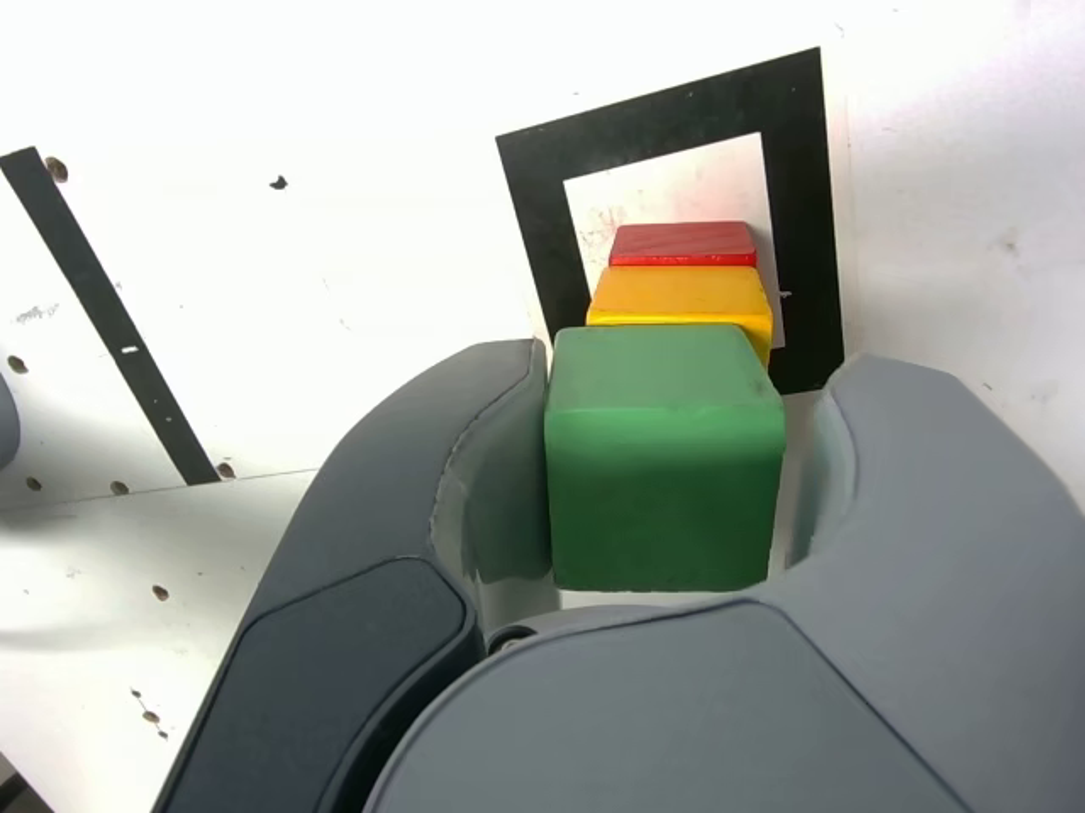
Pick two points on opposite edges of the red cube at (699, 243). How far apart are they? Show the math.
True size ≈ 4.0 cm
Opposite edges: (612, 243), (755, 243)
Size in pixels = 755 - 612 = 143 px
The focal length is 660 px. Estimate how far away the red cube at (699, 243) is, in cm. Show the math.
Distance from the camera = focal length × true size / size in pixels = 660 × 4.0 / 143 = 18.5 cm
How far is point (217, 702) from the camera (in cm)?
6.3
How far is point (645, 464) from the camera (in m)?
0.108
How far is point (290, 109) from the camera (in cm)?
22.0
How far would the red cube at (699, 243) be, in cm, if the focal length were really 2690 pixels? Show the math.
Distance from the camera = focal length × true size / size in pixels = 2690 × 4.0 / 143 = 75.2 cm
